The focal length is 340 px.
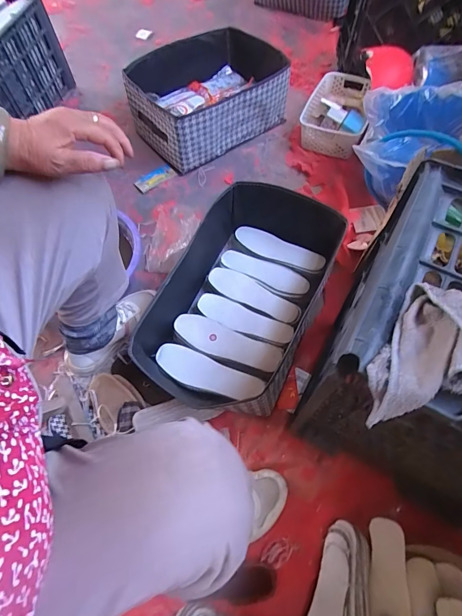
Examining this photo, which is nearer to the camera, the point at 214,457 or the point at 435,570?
the point at 214,457

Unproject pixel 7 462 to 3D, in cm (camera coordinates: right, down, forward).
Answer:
(-13.9, 9.6, 22.1)

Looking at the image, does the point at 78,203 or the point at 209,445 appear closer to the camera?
the point at 209,445

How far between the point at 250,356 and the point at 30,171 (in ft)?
1.604

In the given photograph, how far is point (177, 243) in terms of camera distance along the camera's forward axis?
912 mm

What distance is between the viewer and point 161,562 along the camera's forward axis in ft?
0.804

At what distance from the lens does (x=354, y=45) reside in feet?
3.509

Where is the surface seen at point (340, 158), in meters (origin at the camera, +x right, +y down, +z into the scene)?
(0.334, -0.456, 1.034)

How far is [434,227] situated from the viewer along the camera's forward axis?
0.353 meters

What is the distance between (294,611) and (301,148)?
1.132 metres

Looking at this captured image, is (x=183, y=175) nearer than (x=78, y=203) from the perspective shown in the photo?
No

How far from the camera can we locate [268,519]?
612 mm

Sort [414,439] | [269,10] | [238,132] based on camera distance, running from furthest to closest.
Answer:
[269,10], [238,132], [414,439]

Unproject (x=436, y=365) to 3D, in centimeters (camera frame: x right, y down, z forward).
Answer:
(15.9, 4.4, 26.5)

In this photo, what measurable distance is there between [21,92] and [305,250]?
1018 millimetres

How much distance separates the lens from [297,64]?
1303 millimetres

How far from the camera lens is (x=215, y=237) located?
0.816 meters

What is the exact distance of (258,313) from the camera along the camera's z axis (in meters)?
0.783

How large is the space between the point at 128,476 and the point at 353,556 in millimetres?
491

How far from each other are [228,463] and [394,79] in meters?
1.159

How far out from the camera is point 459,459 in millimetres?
378

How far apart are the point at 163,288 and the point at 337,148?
75.1 cm

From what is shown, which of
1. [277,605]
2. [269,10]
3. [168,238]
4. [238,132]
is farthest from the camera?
[269,10]
